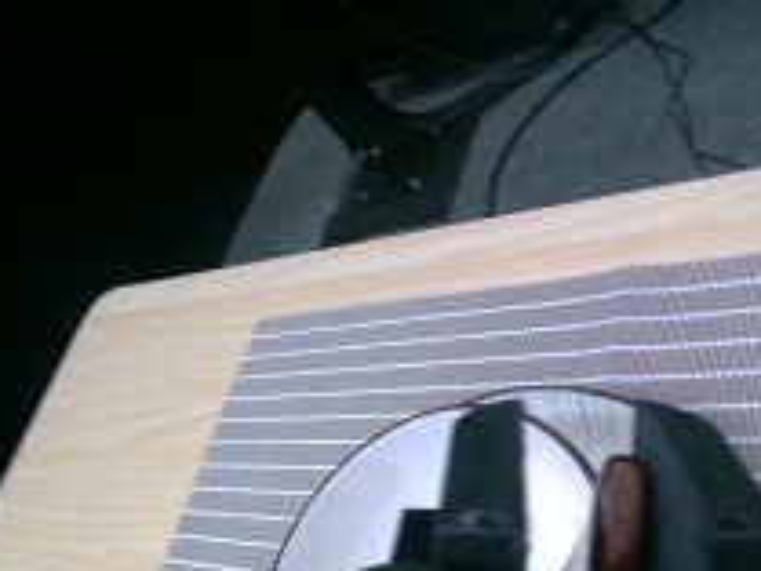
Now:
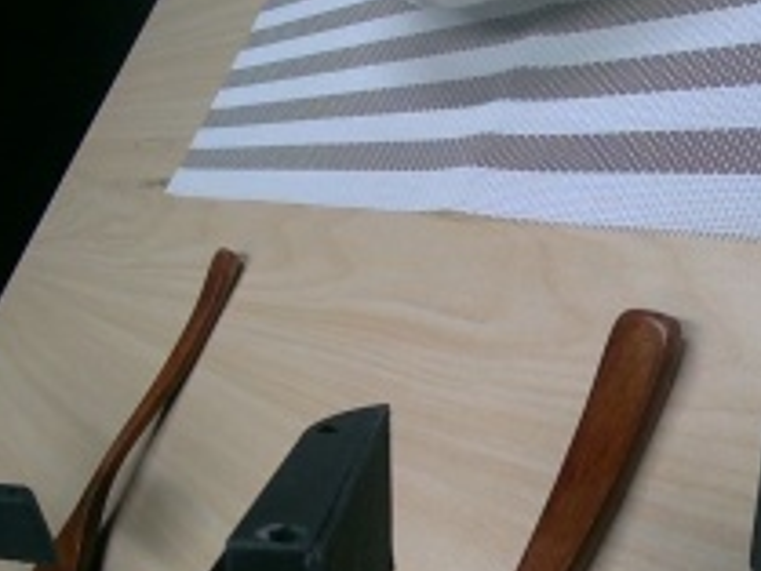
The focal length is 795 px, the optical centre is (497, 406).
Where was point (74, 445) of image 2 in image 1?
out of view
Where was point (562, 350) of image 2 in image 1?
out of view
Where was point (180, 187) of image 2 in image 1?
out of view
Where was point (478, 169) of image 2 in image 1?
out of view
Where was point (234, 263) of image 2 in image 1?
out of view
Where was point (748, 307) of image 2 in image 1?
out of view
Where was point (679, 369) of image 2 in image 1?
out of view
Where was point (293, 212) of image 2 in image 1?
out of view
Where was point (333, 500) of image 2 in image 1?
on the gripper
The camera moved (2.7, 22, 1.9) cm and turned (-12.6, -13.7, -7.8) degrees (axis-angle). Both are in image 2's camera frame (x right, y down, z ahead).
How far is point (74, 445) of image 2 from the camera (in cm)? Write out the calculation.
Match in image 1: out of view, so can't triangulate
Depth ≈ 34.9 cm
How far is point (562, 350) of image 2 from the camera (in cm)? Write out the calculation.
Match in image 1: out of view, so can't triangulate
Depth ≈ 18.3 cm
